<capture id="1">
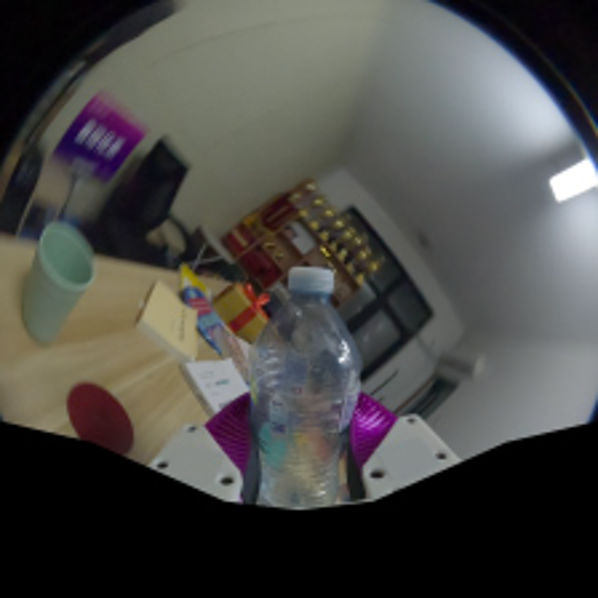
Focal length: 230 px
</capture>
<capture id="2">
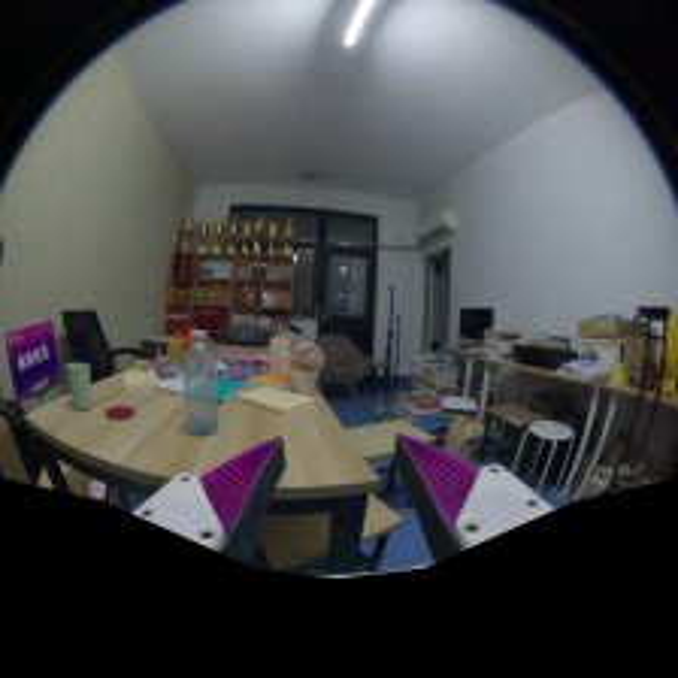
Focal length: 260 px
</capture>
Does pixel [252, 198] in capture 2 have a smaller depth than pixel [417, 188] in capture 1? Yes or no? No.
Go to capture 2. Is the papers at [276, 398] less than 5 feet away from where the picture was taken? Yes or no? Yes.
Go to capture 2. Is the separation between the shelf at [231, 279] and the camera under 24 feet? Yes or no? Yes.
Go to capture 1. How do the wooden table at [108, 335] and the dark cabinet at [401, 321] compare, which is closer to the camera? wooden table
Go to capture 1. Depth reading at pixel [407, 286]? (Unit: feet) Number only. 12.0
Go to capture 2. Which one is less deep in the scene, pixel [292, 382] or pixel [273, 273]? pixel [292, 382]
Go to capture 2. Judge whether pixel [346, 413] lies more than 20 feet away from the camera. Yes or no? No.
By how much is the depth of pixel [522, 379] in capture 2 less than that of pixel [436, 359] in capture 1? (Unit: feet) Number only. 5.3
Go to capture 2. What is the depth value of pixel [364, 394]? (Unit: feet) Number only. 11.8
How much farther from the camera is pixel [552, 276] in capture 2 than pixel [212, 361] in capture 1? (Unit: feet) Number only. 3.7
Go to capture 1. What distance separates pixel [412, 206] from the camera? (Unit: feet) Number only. 9.3
